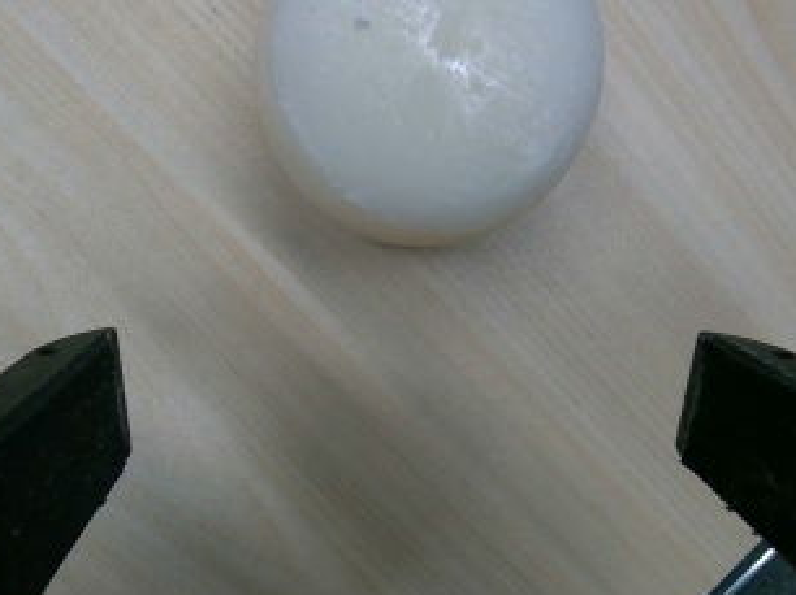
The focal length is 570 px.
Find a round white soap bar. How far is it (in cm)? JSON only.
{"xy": [433, 110], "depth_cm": 9.7}
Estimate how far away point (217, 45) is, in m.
0.131
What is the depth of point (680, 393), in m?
0.148
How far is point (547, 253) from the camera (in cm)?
14.2
